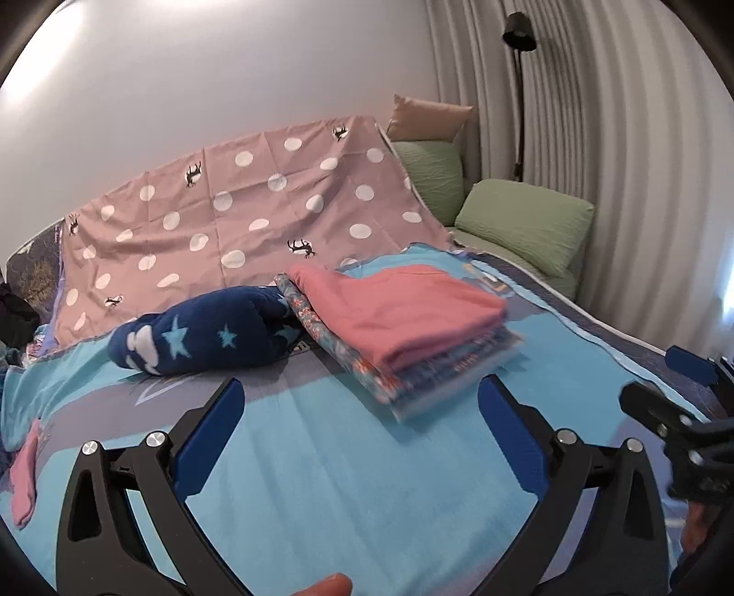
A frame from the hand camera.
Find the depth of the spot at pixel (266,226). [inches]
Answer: Looks like 32.2 inches.
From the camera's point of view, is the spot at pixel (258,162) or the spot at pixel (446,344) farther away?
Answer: The farther one is the spot at pixel (258,162).
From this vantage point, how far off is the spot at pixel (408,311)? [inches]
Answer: It's roughly 11.8 inches from the lens.
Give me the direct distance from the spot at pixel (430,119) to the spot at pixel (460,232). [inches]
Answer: Approximately 20.7 inches.
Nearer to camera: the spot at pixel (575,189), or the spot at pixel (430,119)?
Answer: The spot at pixel (575,189) is the nearer one.
